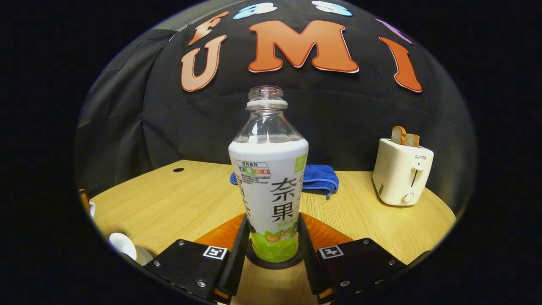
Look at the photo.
Pixel [164, 172] is farther from the camera than the light wooden table near [186, 199] by 7.1 in.
Looking through the camera, pixel [218, 209] is about 10.4 in away.
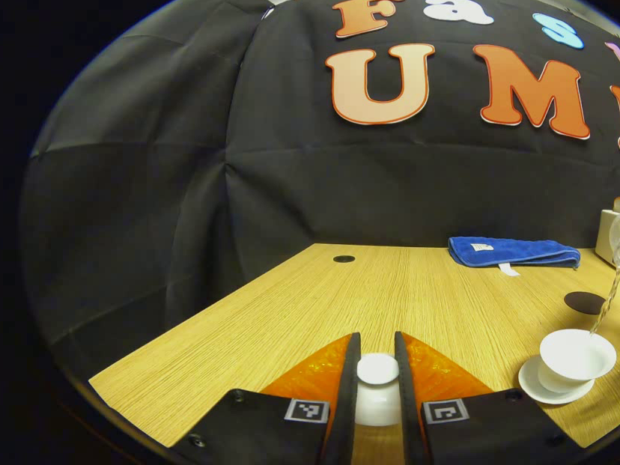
Pixel [260, 304] is farther from the camera than pixel [250, 366] by 6.1 in.
Looking through the camera, the light wooden table near [344, 299] is about 15.4 in away.
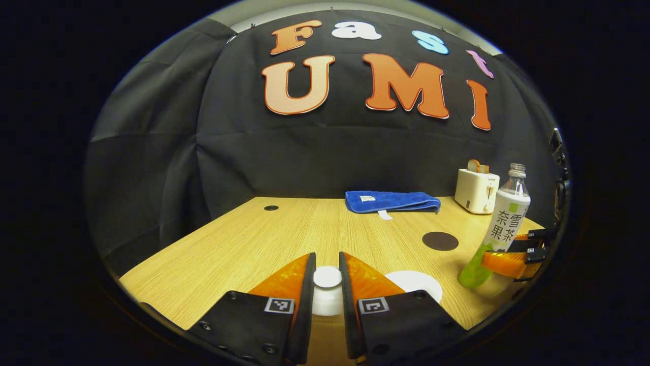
Looking through the camera, the table near [244, 249] is about 11.9 in away.
